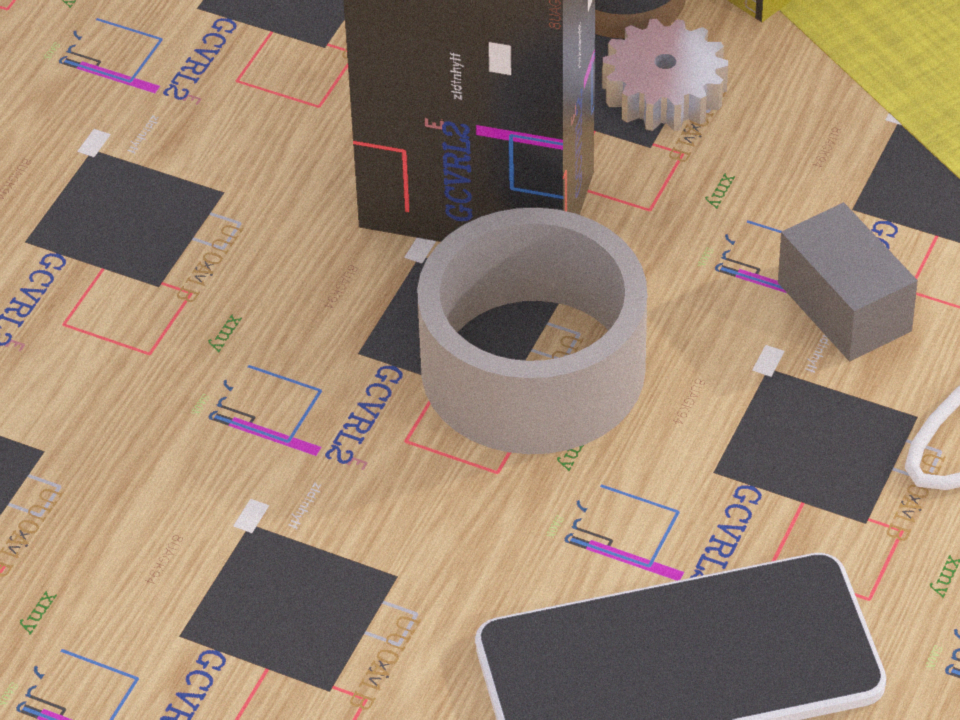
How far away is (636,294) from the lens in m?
1.399

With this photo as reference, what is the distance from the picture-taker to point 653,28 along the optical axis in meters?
1.548

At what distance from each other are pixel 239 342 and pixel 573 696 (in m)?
0.236

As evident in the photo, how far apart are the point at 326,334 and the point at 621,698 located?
0.754 ft

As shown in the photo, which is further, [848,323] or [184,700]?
[848,323]

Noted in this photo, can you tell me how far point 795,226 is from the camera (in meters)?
1.444

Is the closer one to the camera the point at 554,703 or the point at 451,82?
the point at 554,703

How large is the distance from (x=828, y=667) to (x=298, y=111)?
38.4 cm

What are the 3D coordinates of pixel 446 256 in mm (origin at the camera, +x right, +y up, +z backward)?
(-14, 43, -1415)

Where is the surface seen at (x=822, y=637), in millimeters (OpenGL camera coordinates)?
(133, -108, -1332)

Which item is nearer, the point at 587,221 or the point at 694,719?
the point at 694,719

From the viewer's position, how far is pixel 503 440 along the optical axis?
1.403 meters

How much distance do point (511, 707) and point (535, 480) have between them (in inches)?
4.70

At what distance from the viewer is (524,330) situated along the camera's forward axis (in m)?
1.451

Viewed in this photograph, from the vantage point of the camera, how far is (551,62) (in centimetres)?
138.6

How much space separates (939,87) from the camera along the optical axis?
1.541 m

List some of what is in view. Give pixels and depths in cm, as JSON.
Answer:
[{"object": "phone", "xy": [690, 650], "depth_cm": 132.9}, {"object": "block", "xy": [847, 281], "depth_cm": 142.3}]

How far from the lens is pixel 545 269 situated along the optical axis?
144.7 centimetres
